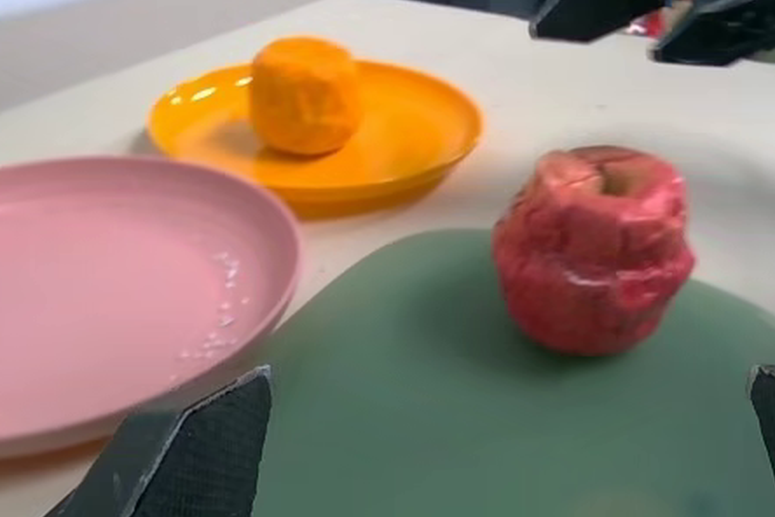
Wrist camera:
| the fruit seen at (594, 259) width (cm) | 7 |
